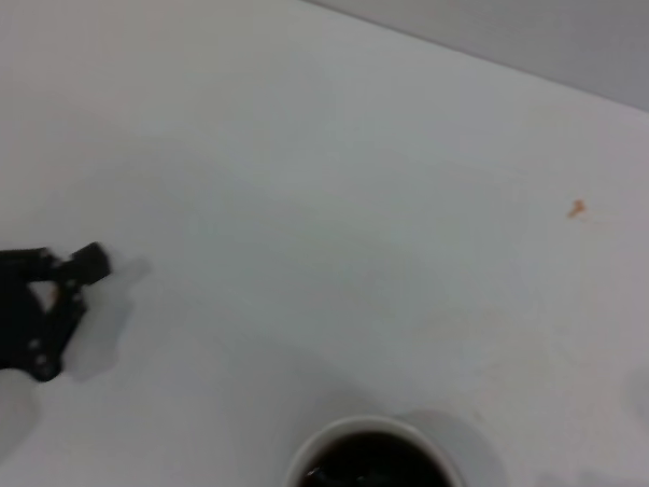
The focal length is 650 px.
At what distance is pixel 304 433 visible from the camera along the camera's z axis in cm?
36.9

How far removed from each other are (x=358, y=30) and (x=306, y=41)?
0.04 meters

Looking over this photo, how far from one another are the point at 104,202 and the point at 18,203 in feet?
0.21

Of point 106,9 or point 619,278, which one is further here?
point 106,9

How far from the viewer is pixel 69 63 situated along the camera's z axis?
535mm

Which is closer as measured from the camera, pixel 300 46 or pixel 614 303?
pixel 614 303

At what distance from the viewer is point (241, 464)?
36.5cm

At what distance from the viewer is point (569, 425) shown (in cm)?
35.5

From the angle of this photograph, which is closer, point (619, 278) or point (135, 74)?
point (619, 278)

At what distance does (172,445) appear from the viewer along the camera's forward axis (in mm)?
375

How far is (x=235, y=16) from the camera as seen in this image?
1.765 feet

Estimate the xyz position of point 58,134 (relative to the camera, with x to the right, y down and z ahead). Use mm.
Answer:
(-201, -83, 499)

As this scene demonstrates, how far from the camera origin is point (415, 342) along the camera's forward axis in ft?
1.27

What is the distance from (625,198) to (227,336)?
0.877 feet

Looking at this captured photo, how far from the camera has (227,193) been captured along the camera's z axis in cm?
45.5

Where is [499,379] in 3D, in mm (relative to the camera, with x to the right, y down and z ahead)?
(100, 77, 371)

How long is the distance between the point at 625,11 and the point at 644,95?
0.08m

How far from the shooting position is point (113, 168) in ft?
1.57

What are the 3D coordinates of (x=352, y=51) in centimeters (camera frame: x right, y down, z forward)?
(2.2, -14.9, 50.5)

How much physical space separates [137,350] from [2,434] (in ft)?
0.29

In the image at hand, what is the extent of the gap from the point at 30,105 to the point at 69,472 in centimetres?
29.0
